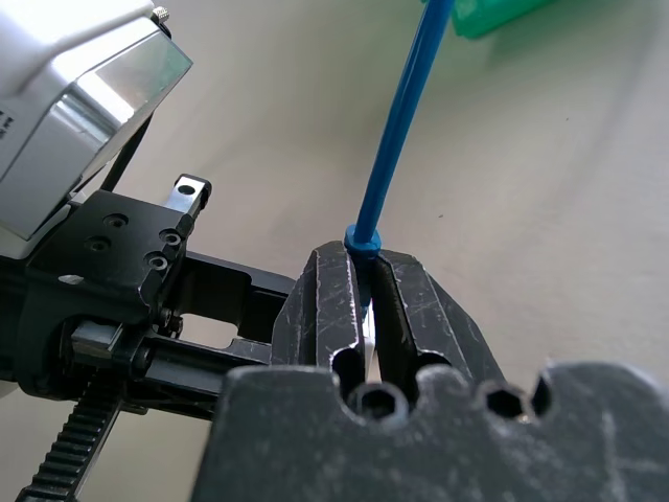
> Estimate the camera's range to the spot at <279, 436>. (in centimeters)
4.5 centimeters
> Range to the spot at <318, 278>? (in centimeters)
7.9 centimeters
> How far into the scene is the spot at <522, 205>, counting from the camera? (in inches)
5.7 inches
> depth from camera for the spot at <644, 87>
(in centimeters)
14.4 centimeters
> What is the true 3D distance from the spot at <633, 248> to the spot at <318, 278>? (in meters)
0.105 meters
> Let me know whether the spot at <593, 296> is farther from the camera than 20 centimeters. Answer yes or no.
no
